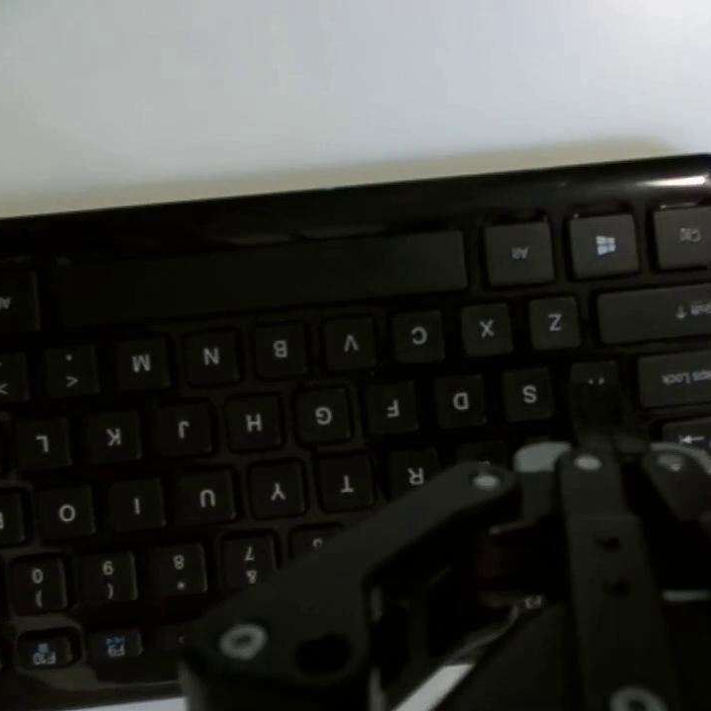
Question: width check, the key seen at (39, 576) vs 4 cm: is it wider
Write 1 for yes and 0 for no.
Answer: 0

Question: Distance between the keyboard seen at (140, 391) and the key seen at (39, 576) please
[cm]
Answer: 6

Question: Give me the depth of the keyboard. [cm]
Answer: 20

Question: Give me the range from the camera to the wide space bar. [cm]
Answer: 20

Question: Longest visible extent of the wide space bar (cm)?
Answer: 11

